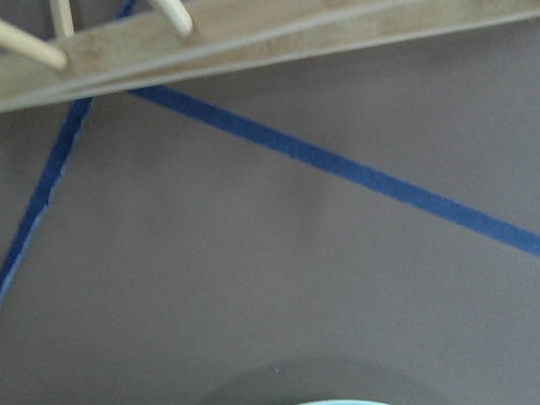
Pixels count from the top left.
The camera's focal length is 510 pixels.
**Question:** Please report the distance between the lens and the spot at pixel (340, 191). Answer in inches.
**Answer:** 9.8 inches.

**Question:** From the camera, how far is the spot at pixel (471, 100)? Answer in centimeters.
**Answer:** 24.8 centimeters.

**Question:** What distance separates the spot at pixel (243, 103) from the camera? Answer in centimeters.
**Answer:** 24.8 centimeters.

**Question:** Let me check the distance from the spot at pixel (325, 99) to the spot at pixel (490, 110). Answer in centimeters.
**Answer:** 8.0 centimeters.

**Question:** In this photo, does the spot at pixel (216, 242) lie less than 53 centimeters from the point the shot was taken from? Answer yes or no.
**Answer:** Yes.

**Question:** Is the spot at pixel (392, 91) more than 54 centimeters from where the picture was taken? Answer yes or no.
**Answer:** No.

